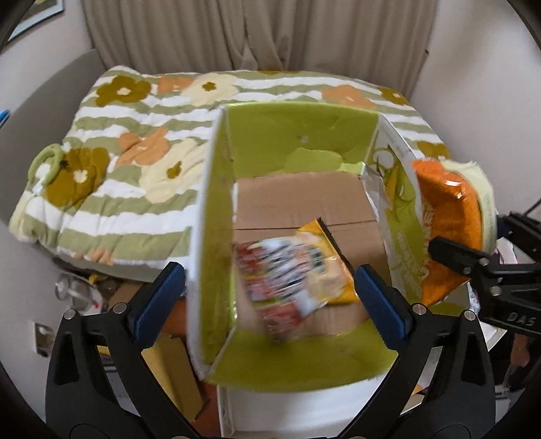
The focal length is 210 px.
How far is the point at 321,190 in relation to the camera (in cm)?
36.5

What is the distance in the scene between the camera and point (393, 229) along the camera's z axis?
291 mm

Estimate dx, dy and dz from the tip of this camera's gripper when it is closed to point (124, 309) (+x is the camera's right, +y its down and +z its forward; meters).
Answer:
(-0.062, 0.008, -0.067)

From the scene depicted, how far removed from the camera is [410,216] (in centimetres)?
25.7

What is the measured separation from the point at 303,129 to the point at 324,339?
31.9cm

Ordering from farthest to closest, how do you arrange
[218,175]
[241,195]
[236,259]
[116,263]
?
[116,263] > [241,195] > [236,259] > [218,175]

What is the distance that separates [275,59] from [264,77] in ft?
0.51

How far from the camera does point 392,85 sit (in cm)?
120.4

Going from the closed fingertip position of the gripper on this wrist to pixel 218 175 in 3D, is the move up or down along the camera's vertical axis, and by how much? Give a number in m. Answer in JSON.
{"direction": "up", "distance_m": 0.075}

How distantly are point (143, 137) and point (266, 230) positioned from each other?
0.76 m

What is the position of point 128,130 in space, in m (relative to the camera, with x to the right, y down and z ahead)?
(-0.625, -0.342, 0.713)

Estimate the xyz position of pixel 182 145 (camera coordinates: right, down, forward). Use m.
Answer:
(-0.337, -0.243, 0.725)

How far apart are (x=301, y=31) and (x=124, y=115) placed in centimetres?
112.1

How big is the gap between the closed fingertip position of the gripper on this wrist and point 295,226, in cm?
20.1

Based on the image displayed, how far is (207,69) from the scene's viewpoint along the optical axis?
3.620 ft

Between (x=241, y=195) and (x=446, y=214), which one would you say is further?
(x=241, y=195)

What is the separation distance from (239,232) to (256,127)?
0.17m

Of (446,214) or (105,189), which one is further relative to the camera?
(105,189)

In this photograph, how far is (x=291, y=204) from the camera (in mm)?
348

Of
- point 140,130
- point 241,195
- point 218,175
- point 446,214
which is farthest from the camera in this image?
point 140,130

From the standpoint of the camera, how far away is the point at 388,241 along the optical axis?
301 millimetres

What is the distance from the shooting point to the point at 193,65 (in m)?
1.06

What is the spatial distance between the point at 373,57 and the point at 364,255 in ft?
4.94

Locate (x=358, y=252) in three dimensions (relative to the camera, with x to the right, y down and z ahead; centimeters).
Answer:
(14.1, 7.1, 30.6)

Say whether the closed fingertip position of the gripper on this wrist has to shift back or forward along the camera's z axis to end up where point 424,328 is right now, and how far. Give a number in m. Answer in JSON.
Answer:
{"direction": "back", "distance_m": 0.077}

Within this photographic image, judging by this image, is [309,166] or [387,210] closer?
[387,210]

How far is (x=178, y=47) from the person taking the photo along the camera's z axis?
0.93m
